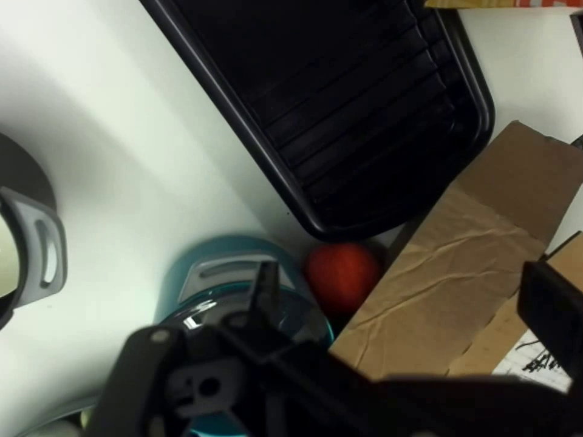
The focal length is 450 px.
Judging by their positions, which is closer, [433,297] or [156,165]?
[433,297]

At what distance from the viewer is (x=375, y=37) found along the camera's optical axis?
27.9cm

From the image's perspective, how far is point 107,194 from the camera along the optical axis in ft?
0.958

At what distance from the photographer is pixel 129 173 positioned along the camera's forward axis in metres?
0.289

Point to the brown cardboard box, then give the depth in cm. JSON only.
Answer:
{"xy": [443, 280], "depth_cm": 24.0}

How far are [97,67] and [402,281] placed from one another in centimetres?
21.4

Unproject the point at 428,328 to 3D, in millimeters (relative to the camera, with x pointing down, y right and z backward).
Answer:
(61, 75, -242)

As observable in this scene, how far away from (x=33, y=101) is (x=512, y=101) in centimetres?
31.5

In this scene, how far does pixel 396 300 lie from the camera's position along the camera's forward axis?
9.88 inches

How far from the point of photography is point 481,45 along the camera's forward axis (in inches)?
11.78

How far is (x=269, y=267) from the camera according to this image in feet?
0.487

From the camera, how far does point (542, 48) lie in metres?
0.307

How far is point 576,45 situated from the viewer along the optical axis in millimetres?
311

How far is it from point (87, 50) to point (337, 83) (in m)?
0.148

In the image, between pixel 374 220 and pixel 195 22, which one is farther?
pixel 374 220

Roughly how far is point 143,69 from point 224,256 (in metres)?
0.123

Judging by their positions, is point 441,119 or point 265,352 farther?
point 441,119

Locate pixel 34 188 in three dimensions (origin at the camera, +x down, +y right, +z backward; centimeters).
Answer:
(-1.6, -14.1, -25.1)
